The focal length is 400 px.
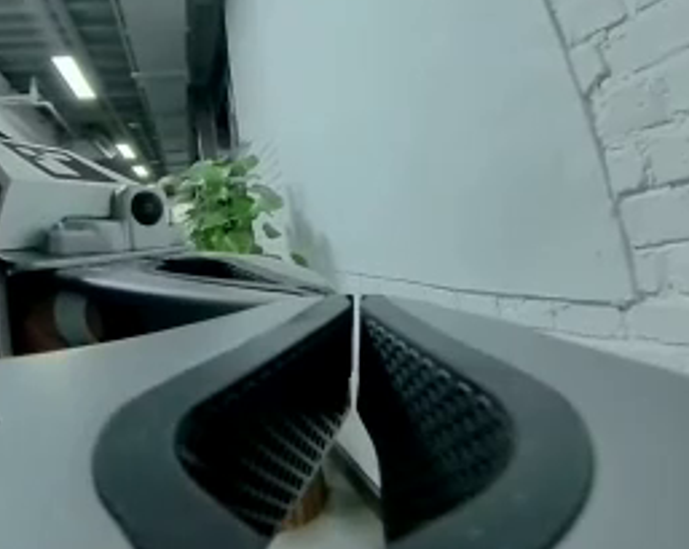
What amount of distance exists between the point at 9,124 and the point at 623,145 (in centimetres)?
484.1

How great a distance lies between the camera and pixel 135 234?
20.7 centimetres

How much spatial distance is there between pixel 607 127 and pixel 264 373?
480mm

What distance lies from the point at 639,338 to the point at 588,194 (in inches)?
7.61

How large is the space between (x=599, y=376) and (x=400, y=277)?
93.6 cm

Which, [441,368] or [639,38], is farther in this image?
[639,38]

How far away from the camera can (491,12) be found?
475 mm

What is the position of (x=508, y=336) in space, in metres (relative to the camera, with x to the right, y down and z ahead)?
(0.036, 0.015, 0.092)

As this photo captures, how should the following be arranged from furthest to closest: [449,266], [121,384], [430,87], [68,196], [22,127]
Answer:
1. [22,127]
2. [449,266]
3. [430,87]
4. [68,196]
5. [121,384]

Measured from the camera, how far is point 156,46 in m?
2.901

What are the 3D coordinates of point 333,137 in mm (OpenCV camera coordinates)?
(-35, -397, 1161)

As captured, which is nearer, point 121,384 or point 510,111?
point 121,384

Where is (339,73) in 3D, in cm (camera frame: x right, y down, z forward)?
(-2.0, -53.8, 101.2)

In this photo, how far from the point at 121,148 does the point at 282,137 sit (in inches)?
186.40

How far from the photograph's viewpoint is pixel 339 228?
1.322 metres

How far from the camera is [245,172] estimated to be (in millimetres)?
1542

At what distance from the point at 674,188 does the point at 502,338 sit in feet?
1.368

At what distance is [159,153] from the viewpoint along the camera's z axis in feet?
18.691

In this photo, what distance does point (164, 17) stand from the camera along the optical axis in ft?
8.150

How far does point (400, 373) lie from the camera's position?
0.331ft

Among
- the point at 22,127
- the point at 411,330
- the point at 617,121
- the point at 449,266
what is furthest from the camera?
the point at 22,127

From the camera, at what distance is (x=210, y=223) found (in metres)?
1.453
